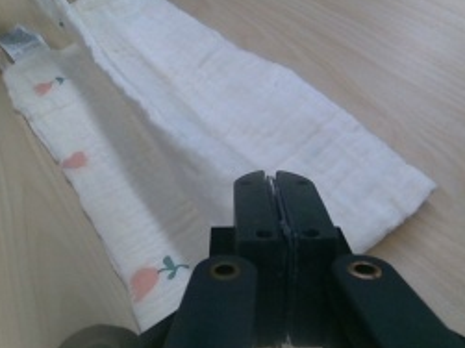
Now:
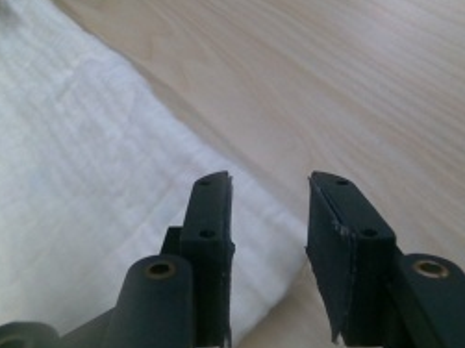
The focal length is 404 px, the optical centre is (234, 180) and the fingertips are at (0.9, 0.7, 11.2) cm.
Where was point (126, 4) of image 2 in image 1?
[218, 12]
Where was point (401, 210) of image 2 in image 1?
out of view
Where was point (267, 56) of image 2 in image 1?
[349, 56]
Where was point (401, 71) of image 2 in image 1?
[463, 70]
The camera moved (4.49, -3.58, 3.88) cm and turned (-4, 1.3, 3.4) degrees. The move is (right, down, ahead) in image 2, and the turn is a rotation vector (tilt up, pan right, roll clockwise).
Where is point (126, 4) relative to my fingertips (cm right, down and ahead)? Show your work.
In image 1: (218, 12)
Lens distortion: small
Without the rotation = (218, 12) rotated by (4, -1.3, -3.4) degrees = (197, -21)
Parallax in x = 197 - 126 = 71 px
Pixels from centre = 197 - 234 = -37 px
Depth = (focal length · move right - pixels from centre · move ahead) / parallax = (404 · 4.49 - (-37) · 3.88) / 71 = (1813.96 - (-143.56)) / 71 = 1957.52 / 71 = 27.6 cm
Right of the camera = (x - centre x) · depth / focal length = (126 - 234) · 27.6 / 404 = -7.4 cm
Down from the camera = (y - centre y) · depth / focal length = (4 - 180) · 27.6 / 404 = -12.0 cm
From the fingertips = (right, down, depth) - fingertips = (-7.4, -12.0, 27.6) - (0.9, 0.7, 11.2) = (-8.3, -12.7, 16.4) cm
Between the fingers? no
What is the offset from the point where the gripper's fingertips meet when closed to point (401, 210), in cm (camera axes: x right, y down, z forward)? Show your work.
In image 1: out of view, so can't triangulate
Depth by eye ≈ 15.2 cm
Right of the camera = (x - centre x) · depth / focal length = (401 - 234) · 15.2 / 404 = 6.3 cm
Down from the camera = (y - centre y) · depth / focal length = (210 - 180) · 15.2 / 404 = 1.1 cm
From the fingertips = (right, down, depth) - fingertips = (6.3, 1.1, 15.2) - (0.9, 0.7, 11.2) = (5.4, 0.4, 4.0) cm
Between the fingers? no
